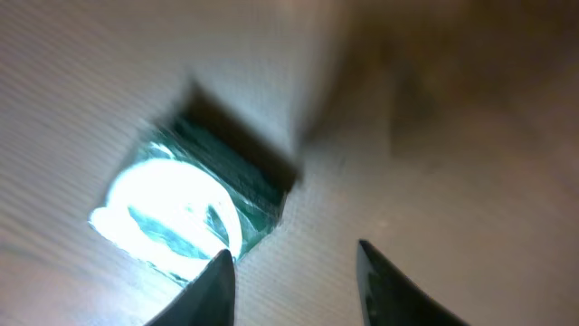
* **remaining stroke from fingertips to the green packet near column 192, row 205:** 0.043 m.
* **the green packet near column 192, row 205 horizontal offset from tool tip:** Left by 0.044 m.
